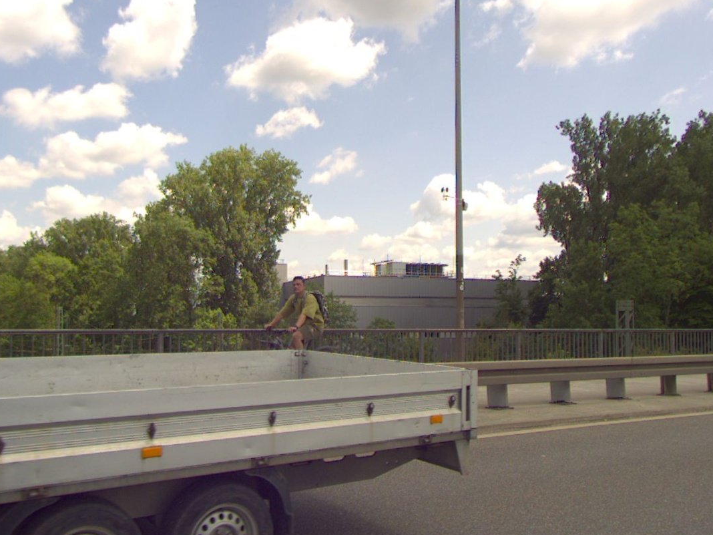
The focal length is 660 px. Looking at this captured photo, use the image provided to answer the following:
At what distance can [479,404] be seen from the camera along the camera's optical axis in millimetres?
4120

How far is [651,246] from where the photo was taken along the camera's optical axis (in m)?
55.7

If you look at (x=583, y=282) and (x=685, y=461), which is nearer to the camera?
(x=685, y=461)

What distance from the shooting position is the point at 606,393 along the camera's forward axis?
10922 millimetres

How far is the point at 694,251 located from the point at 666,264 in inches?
90.2

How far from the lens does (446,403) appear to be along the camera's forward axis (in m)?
3.92

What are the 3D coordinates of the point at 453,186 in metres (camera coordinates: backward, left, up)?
(-13.32, -1.87, 1.51)

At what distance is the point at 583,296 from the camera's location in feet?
175

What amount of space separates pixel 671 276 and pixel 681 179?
985 inches

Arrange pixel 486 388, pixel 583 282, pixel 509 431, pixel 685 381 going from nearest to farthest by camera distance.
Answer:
pixel 486 388 < pixel 509 431 < pixel 685 381 < pixel 583 282

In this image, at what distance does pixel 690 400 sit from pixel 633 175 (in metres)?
72.4

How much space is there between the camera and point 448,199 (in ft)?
43.3

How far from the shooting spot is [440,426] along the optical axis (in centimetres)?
382

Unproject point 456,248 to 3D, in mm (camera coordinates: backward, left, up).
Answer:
(-13247, -1918, 330)

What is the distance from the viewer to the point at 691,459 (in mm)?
6778

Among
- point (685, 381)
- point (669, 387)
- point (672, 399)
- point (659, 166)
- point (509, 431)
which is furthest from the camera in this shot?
point (659, 166)

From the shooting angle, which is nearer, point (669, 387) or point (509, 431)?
point (509, 431)

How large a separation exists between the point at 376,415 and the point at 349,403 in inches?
9.0

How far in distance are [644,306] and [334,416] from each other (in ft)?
183

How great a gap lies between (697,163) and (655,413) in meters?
77.5

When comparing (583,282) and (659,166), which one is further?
(659,166)

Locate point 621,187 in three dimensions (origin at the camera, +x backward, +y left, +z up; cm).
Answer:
(-7864, -2960, 853)

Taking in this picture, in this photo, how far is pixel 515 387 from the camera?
14.3 ft
